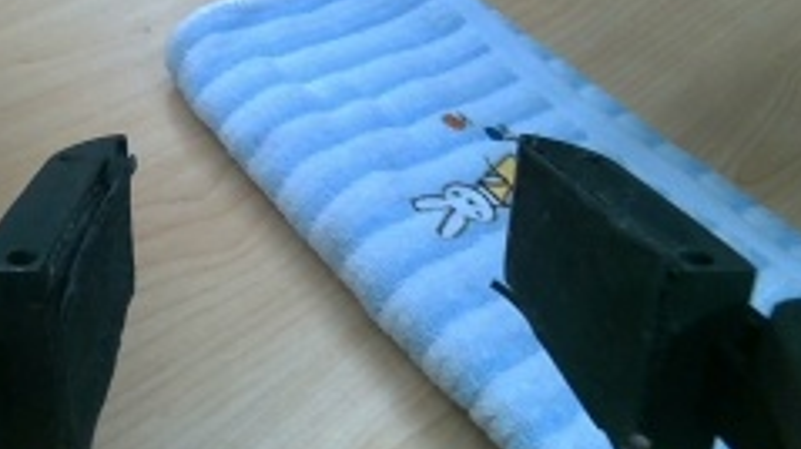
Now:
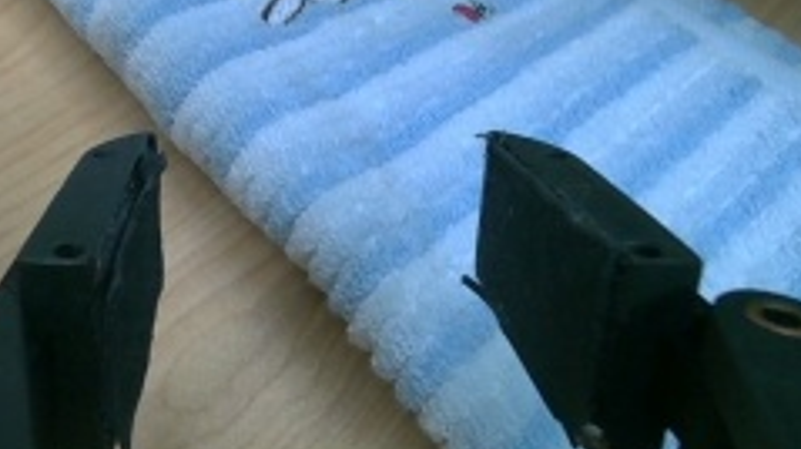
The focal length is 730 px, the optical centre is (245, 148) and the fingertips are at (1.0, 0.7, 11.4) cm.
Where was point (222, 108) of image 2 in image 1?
[421, 305]
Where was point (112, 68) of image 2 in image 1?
[326, 262]
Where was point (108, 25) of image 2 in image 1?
[329, 232]
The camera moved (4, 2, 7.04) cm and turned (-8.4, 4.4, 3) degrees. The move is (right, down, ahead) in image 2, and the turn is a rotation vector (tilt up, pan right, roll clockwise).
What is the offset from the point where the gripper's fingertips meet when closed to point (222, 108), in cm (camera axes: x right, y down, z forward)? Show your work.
Match in image 1: (421, 305)
Lens distortion: small
Corrected for the turn = (421, 305) rotated by (8.4, -4.4, -3) degrees = (365, 187)
Shift in x = 365 - 222 = 143 px
Pixels from centre = 365 - 245 = 120 px
Depth = (focal length * move right - pixels from centre * move ahead) / shift = (730 * 4 - 120 * 7.04) / 143 = (2920 - 844.8) / 143 = 2075.2 / 143 = 14.5 cm
Right of the camera = (x - centre x) * depth / focal length = (222 - 245) * 14.5 / 730 = -0.5 cm
Down from the camera = (y - centre y) * depth / focal length = (108 - 148) * 14.5 / 730 = -0.8 cm
From the fingertips = (right, down, depth) - fingertips = (-0.5, -0.8, 14.5) - (1.0, 0.7, 11.4) = (-1.5, -1.5, 3.1) cm
Would the fingertips close on that exact spot? no
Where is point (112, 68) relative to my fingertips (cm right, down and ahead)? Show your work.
Match in image 1: (326, 262)
Lens distortion: small
Corrected for the turn = (326, 262) rotated by (8.4, -4.4, -3) degrees = (272, 151)
Shift in x = 272 - 112 = 160 px
Pixels from centre = 272 - 245 = 27 px
Depth = (focal length * move right - pixels from centre * move ahead) / shift = (730 * 4 - 27 * 7.04) / 160 = (2920 - 190.08) / 160 = 2729.92 / 160 = 17.1 cm
Right of the camera = (x - centre x) * depth / focal length = (112 - 245) * 17.1 / 730 = -3.1 cm
Down from the camera = (y - centre y) * depth / focal length = (68 - 148) * 17.1 / 730 = -1.9 cm
From the fingertips = (right, down, depth) - fingertips = (-3.1, -1.9, 17.1) - (1.0, 0.7, 11.4) = (-4.1, -2.6, 5.7) cm
Would the fingertips close on that exact spot? no
